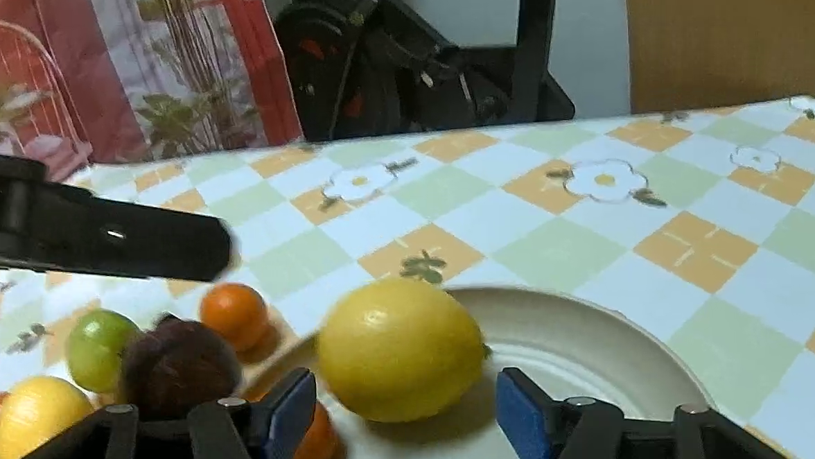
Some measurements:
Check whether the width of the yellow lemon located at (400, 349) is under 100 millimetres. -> Yep
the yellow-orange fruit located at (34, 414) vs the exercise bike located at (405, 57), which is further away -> The exercise bike
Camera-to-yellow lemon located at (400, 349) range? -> About 180 millimetres
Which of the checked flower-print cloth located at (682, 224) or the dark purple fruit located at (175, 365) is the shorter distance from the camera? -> The dark purple fruit
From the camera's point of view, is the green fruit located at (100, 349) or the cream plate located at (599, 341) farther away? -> The green fruit
